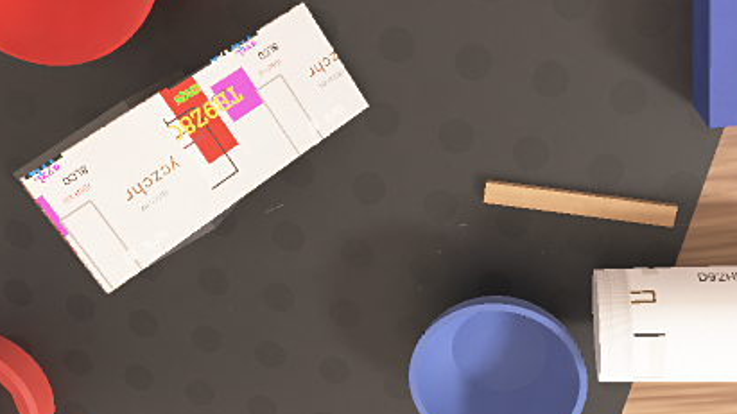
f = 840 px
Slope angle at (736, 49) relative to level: 0°
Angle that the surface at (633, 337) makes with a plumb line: 73°
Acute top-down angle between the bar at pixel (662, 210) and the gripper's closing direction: 4°
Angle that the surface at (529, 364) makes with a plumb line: 90°
